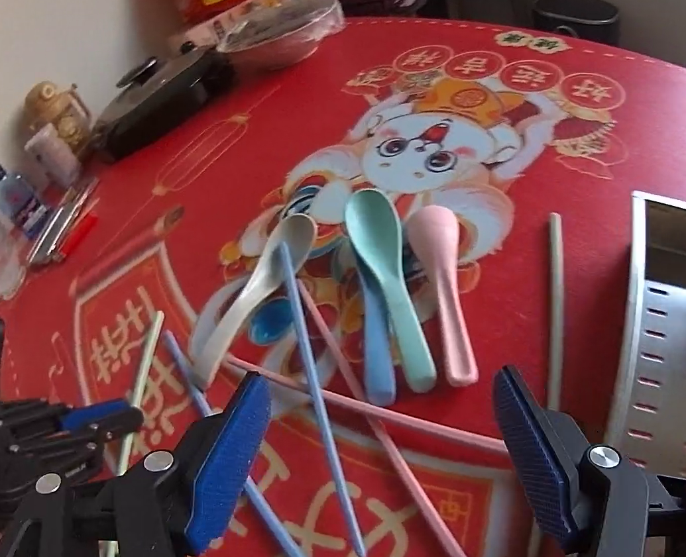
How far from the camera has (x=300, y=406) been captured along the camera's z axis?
0.24 meters

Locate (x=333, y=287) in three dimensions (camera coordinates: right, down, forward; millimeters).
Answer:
(-7, 6, 289)

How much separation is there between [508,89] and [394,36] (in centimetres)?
24.3

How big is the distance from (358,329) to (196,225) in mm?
217

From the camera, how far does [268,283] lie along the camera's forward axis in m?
0.29

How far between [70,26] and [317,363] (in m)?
0.80

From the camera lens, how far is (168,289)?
0.35m

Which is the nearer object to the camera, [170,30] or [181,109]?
[181,109]

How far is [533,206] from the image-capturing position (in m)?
0.28

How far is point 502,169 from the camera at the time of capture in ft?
1.00

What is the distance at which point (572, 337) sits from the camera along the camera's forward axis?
0.693ft

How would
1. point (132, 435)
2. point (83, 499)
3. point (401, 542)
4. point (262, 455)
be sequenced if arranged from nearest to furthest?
1. point (83, 499)
2. point (401, 542)
3. point (262, 455)
4. point (132, 435)

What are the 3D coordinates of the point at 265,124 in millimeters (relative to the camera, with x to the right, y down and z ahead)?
(-96, -185, 466)

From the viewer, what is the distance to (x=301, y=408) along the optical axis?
242 mm

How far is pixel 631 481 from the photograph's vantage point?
59 millimetres

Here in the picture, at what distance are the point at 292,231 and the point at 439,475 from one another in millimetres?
203

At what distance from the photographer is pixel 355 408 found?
22.0cm

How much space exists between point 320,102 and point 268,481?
0.41 m

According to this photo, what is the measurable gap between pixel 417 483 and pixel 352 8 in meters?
0.89

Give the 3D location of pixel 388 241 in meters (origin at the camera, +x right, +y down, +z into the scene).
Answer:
(0.030, -0.025, 0.274)

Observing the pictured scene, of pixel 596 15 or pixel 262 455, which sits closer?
pixel 262 455

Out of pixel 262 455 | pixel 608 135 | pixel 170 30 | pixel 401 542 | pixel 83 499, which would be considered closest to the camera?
pixel 83 499
